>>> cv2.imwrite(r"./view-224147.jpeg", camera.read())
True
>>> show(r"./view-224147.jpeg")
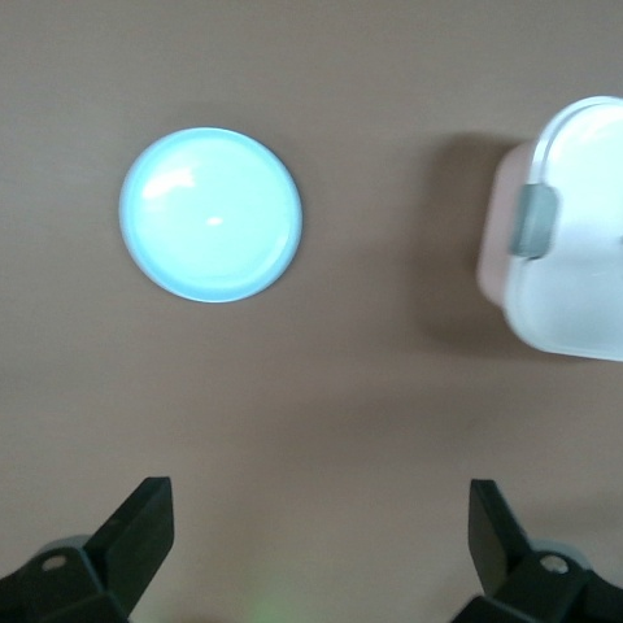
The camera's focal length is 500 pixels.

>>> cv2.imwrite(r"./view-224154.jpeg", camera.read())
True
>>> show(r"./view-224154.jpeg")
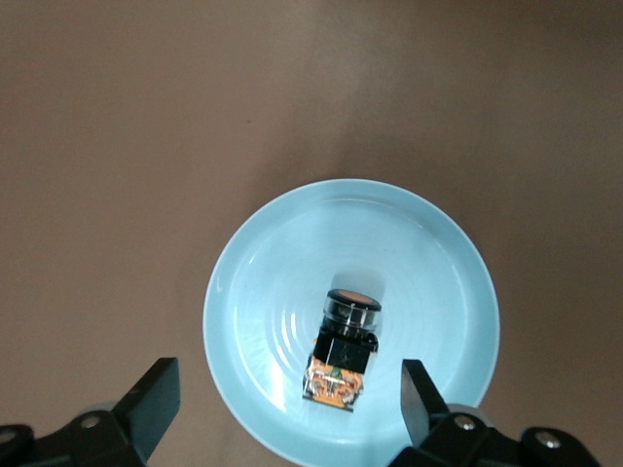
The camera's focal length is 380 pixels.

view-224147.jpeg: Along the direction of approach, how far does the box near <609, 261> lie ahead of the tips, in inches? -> Approx. 13 inches
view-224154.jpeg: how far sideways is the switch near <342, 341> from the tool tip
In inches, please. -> 1 inch right
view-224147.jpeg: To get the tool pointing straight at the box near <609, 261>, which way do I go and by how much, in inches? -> 10 inches right, then 3 inches up
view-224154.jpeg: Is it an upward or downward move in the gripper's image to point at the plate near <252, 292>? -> Up
